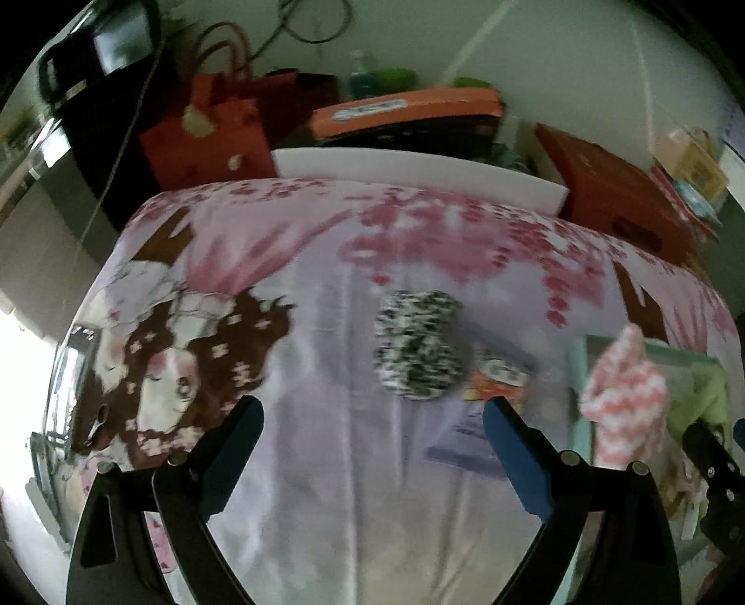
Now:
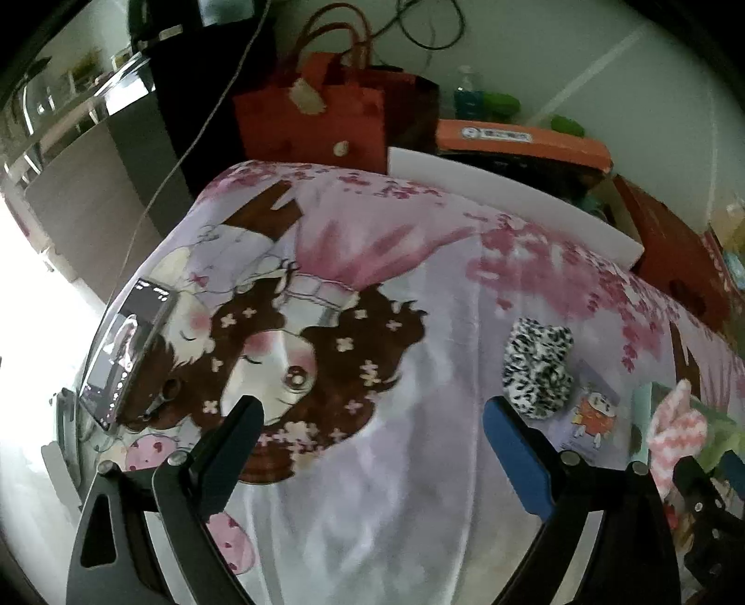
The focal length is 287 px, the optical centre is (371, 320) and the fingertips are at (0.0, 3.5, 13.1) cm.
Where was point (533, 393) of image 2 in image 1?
[404, 372]
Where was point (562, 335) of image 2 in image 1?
[432, 300]
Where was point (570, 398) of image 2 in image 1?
[463, 370]
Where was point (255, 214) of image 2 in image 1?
[157, 245]
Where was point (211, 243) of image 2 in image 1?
[122, 280]
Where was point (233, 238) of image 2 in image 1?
[139, 271]
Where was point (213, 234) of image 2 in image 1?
[124, 271]
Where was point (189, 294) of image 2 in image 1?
[108, 330]
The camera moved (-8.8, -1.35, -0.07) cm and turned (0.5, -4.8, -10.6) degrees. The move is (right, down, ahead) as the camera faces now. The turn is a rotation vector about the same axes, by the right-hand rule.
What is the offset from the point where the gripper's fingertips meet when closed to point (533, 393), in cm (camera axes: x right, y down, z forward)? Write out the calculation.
Same point in image 1: (404, 372)
Lens distortion: too large to triangulate
Depth ≈ 17.7 cm
Right of the camera ≈ 11.6 cm
Down from the camera ≈ 5.2 cm
Offset = (right, down, depth) − fingertips = (11.6, 5.2, 17.7) − (0.0, 3.5, 13.1) = (11.6, 1.7, 4.6) cm
If I closed now, would that point be between the fingertips? no
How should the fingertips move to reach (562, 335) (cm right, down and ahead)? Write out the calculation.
Same point in image 1: (432, 300)
Lens distortion: too large to triangulate
Depth ≈ 18.2 cm
Right of the camera ≈ 14.4 cm
Down from the camera ≈ 1.1 cm
Offset = (right, down, depth) − fingertips = (14.4, 1.1, 18.2) − (0.0, 3.5, 13.1) = (14.4, -2.4, 5.1) cm
If I closed now, would that point be between the fingertips? no
